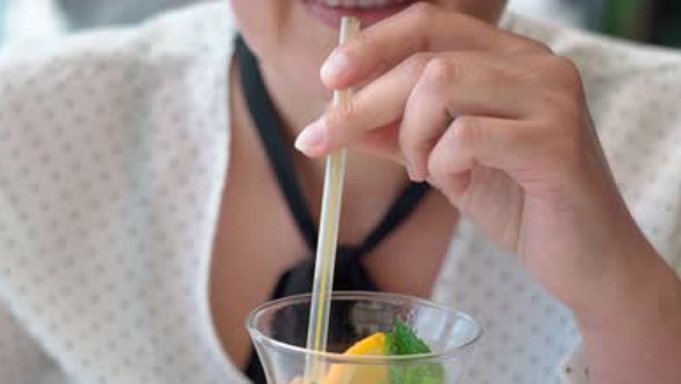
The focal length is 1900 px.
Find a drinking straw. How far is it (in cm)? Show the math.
Location: (329, 221)
Opposite edges: (308, 369), (351, 16)
Size in pixels = sqrt((351 - 308)^2 + (369 - 16)^2) = 356 px
Actual size: about 12.3 cm
Depth = focal length * actual size / size in pixels = 1900 * 12.3 / 356 = 65.6 cm
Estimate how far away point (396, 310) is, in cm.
65.1
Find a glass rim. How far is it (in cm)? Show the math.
Location: (361, 358)
Opposite edges: (247, 324), (483, 333)
Size in pixels = sqrt((483 - 247)^2 + (333 - 324)^2) = 236 px
Actual size: about 7.8 cm
Depth = focal length * actual size / size in pixels = 1900 * 7.8 / 236 = 62.8 cm
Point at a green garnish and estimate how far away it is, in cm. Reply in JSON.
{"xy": [414, 377], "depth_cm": 60.9}
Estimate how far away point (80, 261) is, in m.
0.871
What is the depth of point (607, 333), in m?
0.702
